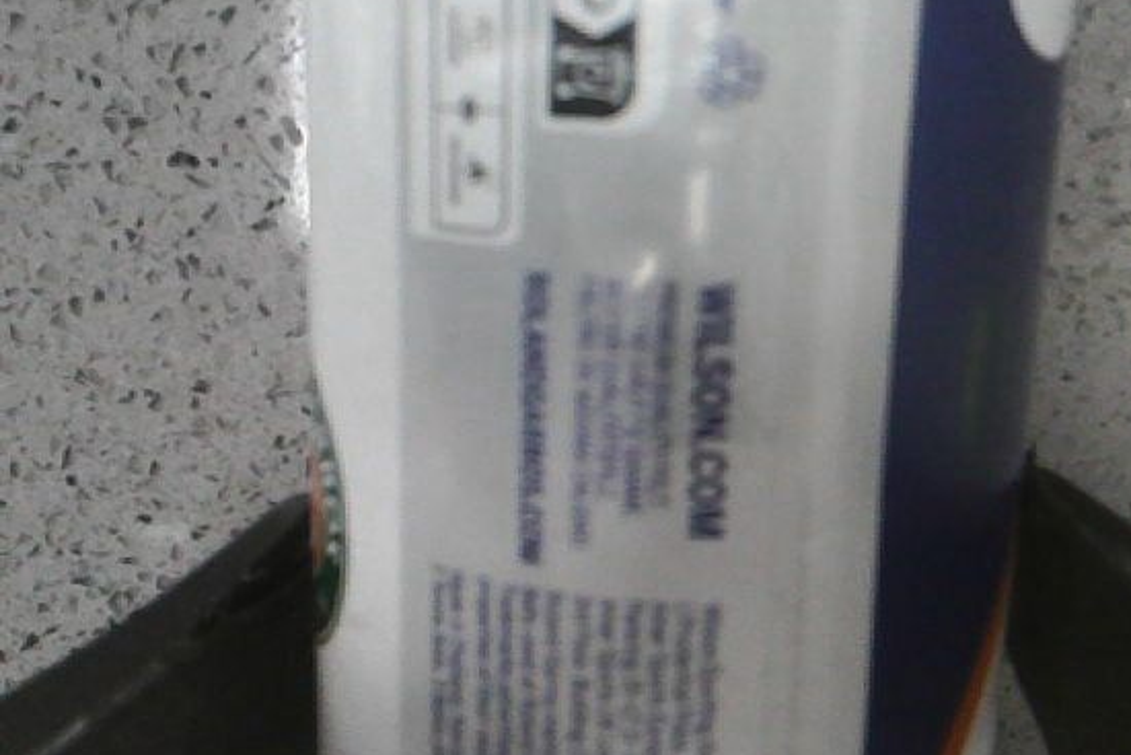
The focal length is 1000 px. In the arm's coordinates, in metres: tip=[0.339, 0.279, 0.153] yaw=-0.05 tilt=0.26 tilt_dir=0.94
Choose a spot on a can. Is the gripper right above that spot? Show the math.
Can: at (683, 89)
Going straight down, the gripper lands at: (671, 556)
Error right in the image ≈ -0.006 m
Error up in the image ≈ 0.051 m
Image right, in the arm's axes = (cos(yaw), sin(yaw)) = (cos(-0.05), sin(-0.05)) = (0.999, -0.050)
Image up, in the arm's axes = (-sin(yaw), cos(yaw)) = (0.050, 0.999)
Move = error right × image right + error up × image up = -0.006 × (0.999, -0.050) + 0.051 × (0.050, 0.999) = (-0.003, 0.051) m
Target = tip + move = (0.339, 0.279) + (-0.003, 0.051) = (0.336, 0.330) m
Length of the move = √((-0.003)² + 0.051²) = 0.051 m
Lined up (within 0.02 m)? 0.051 ≥ 0.02, so no
